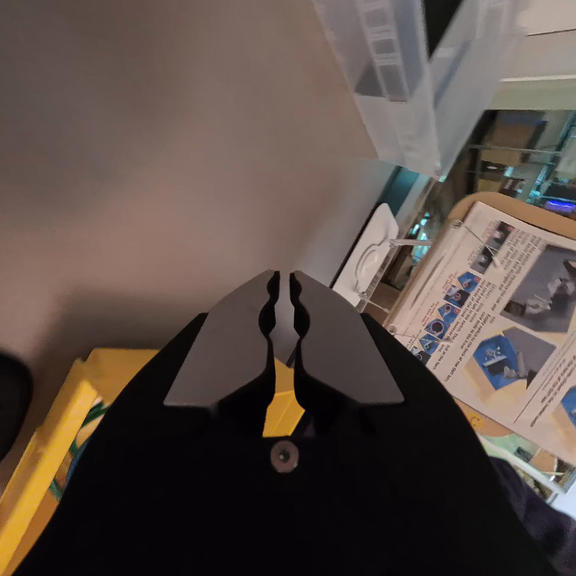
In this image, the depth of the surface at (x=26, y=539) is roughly 22 centimetres.
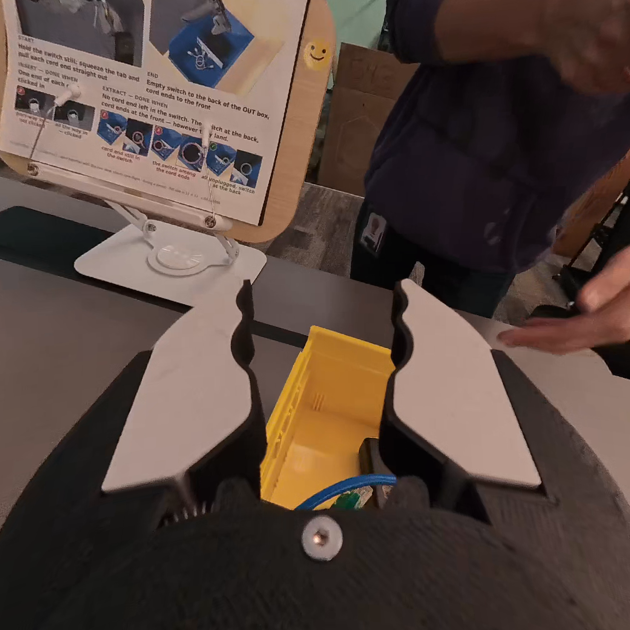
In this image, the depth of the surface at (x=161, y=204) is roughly 34 centimetres.
